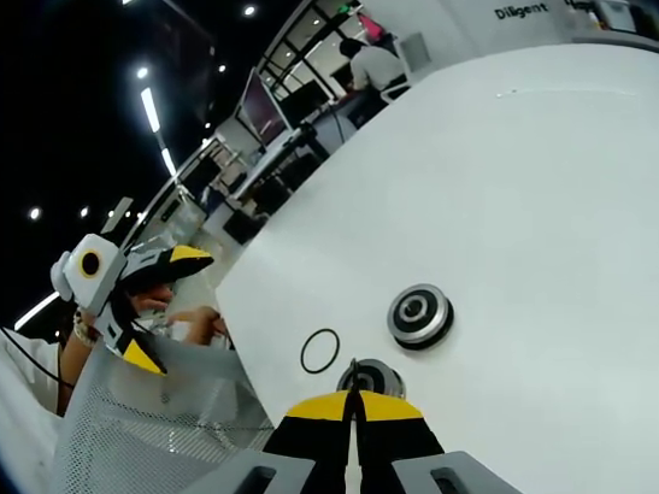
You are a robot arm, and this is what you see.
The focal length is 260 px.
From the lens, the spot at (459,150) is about 283 millimeters away.
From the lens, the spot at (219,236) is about 3687 millimeters away.
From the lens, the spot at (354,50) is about 1653 millimeters away.
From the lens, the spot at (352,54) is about 1701 millimeters away.
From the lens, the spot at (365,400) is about 84 millimeters away.
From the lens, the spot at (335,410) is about 77 millimeters away.
